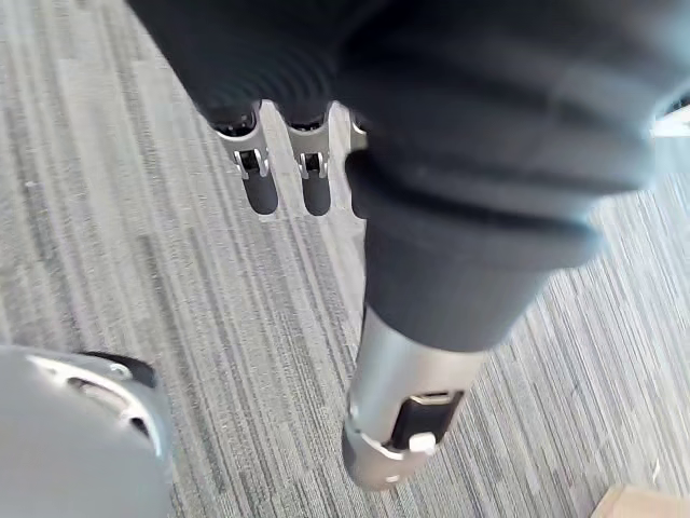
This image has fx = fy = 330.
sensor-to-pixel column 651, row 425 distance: 132.6 centimetres.
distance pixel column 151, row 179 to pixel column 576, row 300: 138.2 centimetres.
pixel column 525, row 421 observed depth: 92.9 centimetres.
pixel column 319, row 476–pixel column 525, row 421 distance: 64.1 centimetres.
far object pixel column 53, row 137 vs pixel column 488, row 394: Pixel column 488, row 394.
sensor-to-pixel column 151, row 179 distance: 55.6 centimetres.
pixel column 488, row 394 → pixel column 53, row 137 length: 104.4 centimetres.
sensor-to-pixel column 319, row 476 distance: 59.6 centimetres.
